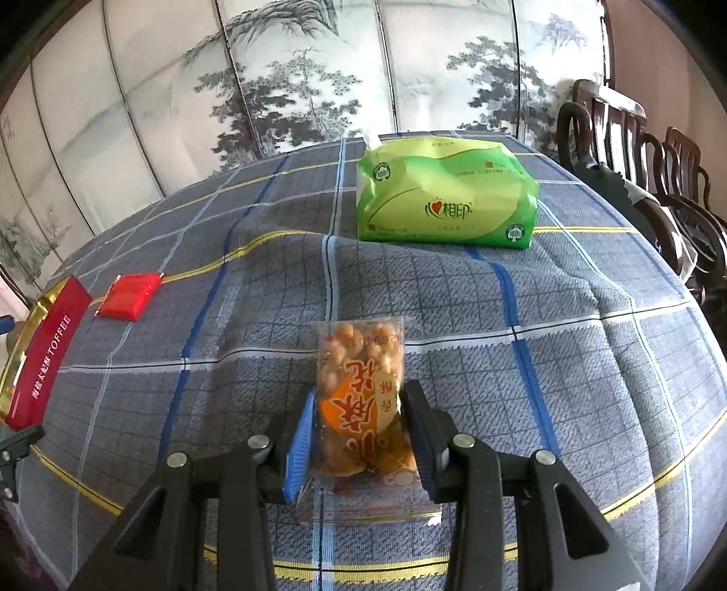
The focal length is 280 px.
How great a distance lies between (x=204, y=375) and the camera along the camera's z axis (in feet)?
0.49

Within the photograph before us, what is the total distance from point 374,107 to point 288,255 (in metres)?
0.89

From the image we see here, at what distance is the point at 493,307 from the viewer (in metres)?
0.14

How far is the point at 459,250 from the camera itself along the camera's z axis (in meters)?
0.18

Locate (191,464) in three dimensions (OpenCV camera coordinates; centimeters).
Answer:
(-4.8, 4.4, 6.2)

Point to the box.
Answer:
(43, 359)

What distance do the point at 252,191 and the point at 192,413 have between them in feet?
1.02

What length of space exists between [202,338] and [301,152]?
15.93 inches

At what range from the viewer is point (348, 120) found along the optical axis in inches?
31.17

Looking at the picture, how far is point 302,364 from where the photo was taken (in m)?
0.14

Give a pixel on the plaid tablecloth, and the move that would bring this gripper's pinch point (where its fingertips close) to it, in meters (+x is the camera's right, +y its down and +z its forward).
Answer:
[500, 364], offset (0.071, -0.011, -0.002)

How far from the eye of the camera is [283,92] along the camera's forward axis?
670 mm

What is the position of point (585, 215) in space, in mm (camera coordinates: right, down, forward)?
(235, -103, 204)

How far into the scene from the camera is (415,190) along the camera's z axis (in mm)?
168

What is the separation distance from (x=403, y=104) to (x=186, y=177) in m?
0.86

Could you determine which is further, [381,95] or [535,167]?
[381,95]

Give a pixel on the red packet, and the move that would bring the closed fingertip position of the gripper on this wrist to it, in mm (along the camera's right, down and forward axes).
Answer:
[130,296], offset (-231, -55, 83)

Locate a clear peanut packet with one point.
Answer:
[361,391]

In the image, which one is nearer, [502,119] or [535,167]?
[535,167]

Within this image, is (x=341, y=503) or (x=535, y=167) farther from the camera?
(x=535, y=167)

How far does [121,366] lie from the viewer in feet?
0.55
